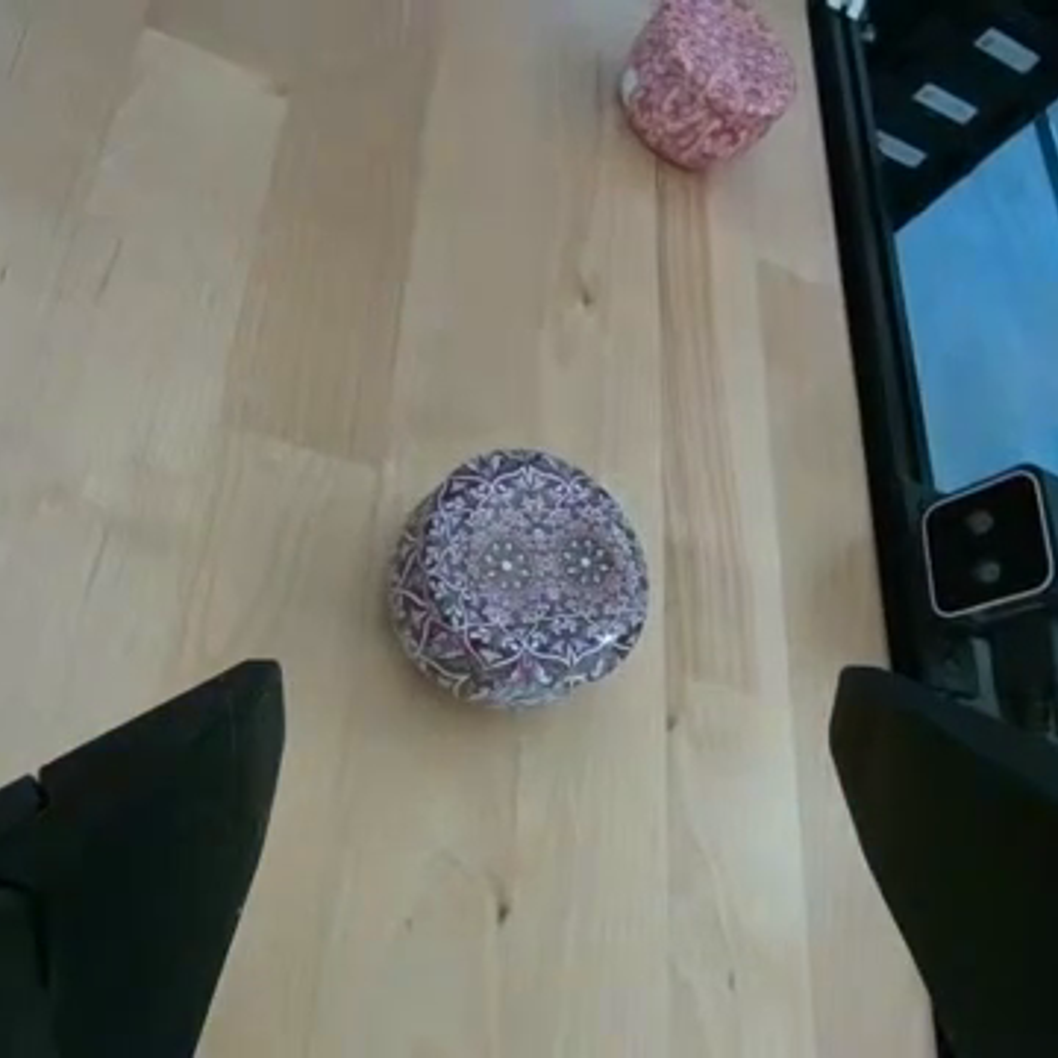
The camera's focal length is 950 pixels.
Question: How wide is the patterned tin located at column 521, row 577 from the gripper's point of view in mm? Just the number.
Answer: 66

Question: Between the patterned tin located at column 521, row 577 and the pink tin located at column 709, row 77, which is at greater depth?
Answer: pink tin

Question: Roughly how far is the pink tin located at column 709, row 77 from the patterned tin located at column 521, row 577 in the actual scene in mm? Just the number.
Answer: 227

